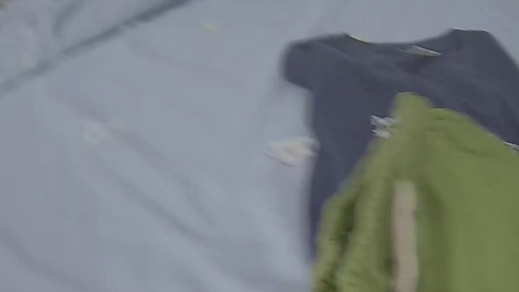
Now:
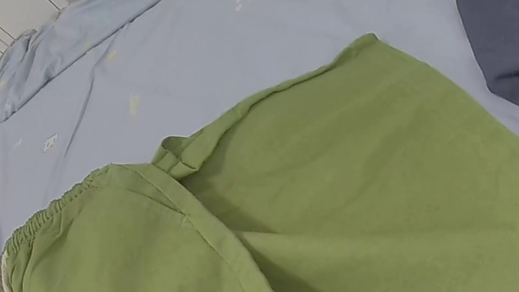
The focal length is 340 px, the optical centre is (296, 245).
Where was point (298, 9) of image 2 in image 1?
[147, 169]
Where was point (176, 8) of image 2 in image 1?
[31, 105]
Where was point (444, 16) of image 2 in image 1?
[288, 222]
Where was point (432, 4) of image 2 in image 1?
[278, 201]
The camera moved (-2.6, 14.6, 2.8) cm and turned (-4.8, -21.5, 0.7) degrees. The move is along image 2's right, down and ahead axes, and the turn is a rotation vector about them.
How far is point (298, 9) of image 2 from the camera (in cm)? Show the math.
Same point in image 1: (147, 169)
Lens distortion: too large to triangulate
Depth ≈ 31.7 cm
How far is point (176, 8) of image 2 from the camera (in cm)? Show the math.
Same point in image 1: (31, 105)
Lens distortion: too large to triangulate
Depth ≈ 46.9 cm
